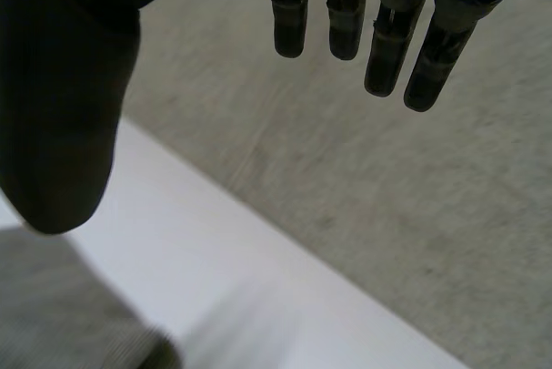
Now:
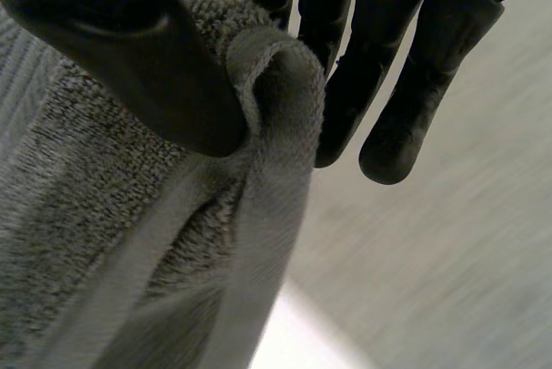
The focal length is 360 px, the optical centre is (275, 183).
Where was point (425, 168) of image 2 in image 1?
[527, 191]
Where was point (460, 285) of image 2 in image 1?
out of view
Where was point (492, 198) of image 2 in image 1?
out of view
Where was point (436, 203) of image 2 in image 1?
[546, 224]
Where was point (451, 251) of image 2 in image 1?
out of view
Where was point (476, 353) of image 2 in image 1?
out of view
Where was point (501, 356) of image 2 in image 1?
out of view
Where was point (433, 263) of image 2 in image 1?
out of view
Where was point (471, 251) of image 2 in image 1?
out of view
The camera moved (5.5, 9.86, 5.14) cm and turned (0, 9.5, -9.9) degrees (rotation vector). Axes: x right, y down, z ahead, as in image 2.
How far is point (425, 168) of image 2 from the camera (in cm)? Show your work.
Match in image 1: (527, 191)
Lens distortion: small
Without the rotation = (527, 191) rotated by (0, -9.5, 9.9) degrees = (442, 225)
Parallax in y = 225 - 168 = 57 px
Pixels from centre = 225 - 183 = 42 px
Depth = (focal length × move down - pixels from centre × move ahead) / parallax = (360 × 9.86 - 42 × 5.14) / 57 = (3549.6 - 215.88) / 57 = 3333.72 / 57 = 58.5 cm
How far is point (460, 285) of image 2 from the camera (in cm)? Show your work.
Match in image 1: out of view, so can't triangulate
Depth by eye ≈ 58.1 cm
